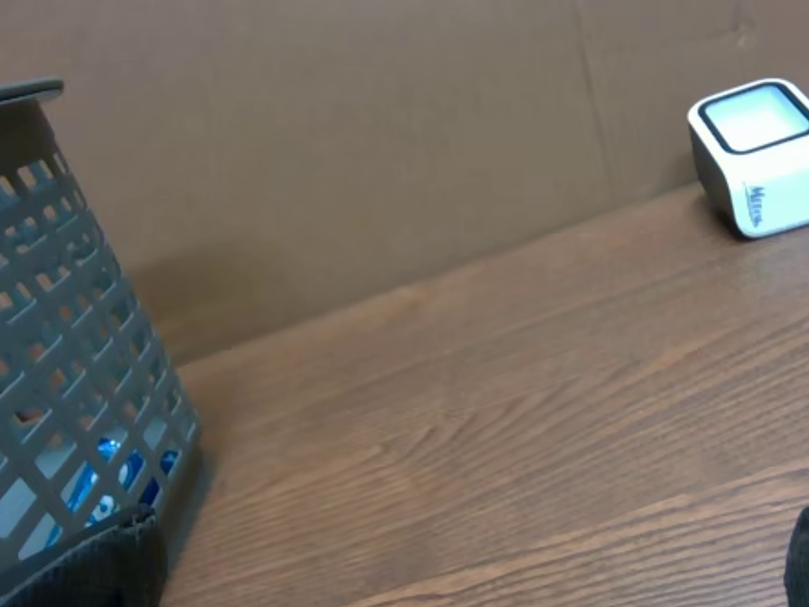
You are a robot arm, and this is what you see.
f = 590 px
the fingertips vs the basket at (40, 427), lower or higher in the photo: lower
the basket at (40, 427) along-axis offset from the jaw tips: 16.3 centimetres
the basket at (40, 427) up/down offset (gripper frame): down: 9.5 centimetres
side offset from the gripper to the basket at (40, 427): left: 20.6 centimetres
